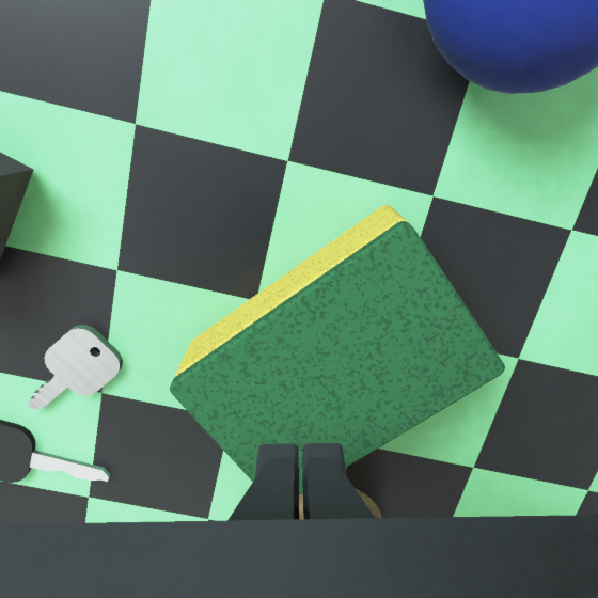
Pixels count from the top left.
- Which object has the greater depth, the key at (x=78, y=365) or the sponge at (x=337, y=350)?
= key
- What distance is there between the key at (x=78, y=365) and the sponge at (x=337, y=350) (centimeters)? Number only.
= 10.3
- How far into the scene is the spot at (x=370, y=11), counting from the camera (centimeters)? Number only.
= 16.1
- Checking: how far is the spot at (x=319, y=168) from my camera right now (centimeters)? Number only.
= 17.7
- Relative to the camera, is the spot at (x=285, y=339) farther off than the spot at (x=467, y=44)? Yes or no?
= Yes
